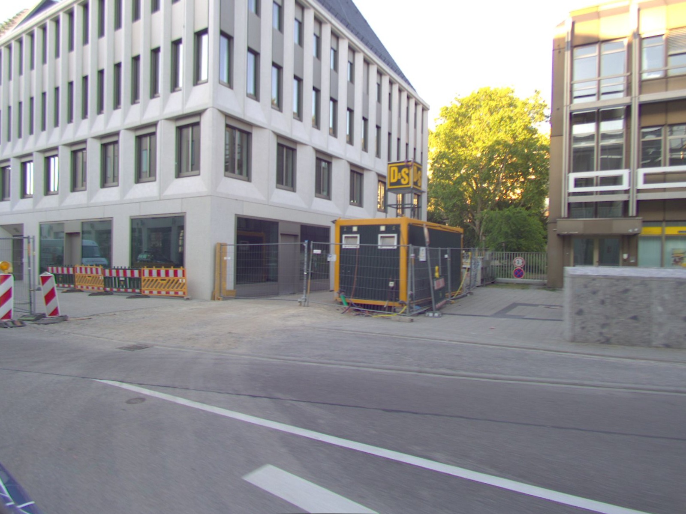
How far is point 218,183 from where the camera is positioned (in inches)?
591

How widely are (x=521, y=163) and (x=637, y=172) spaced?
37.6 meters

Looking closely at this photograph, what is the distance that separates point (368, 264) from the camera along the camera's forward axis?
1329cm

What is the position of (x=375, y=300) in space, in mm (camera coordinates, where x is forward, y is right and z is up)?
(13007, 984, -1296)

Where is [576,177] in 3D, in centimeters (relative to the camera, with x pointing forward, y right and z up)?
(1913, 1027, 341)

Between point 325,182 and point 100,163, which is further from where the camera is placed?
point 325,182

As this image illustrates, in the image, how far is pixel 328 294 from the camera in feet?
64.1

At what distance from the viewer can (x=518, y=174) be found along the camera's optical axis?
54127 millimetres

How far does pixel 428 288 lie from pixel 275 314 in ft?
14.9

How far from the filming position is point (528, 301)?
1686 centimetres

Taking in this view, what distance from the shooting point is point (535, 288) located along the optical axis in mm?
23329

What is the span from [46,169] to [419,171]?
18708 millimetres

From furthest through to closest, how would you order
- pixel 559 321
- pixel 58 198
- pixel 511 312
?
pixel 58 198 > pixel 511 312 > pixel 559 321

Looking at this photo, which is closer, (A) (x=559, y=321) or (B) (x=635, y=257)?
(A) (x=559, y=321)

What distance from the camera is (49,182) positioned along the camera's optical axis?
21.3 meters

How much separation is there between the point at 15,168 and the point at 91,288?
35.9 feet

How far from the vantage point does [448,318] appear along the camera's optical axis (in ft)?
39.5

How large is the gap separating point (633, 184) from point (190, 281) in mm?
18175

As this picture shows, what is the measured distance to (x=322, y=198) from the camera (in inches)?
838

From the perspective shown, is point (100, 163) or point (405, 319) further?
point (100, 163)

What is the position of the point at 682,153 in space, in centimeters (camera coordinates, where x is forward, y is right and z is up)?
(2321, 1796, 535)

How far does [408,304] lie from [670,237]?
45.9 feet

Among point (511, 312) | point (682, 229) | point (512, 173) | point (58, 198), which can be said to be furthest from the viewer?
point (512, 173)
